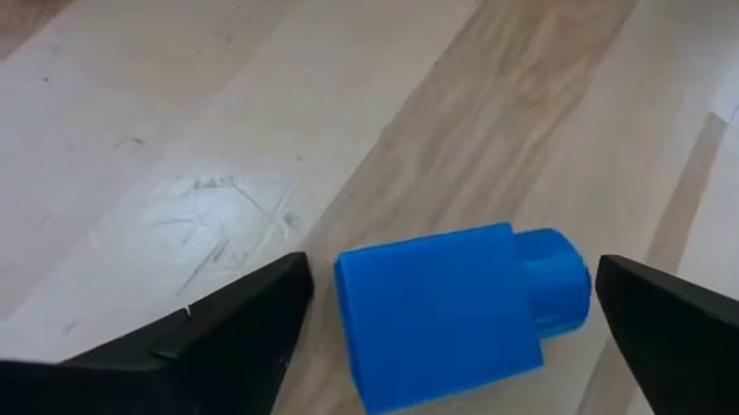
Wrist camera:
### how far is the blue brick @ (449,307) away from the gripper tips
2.0 cm

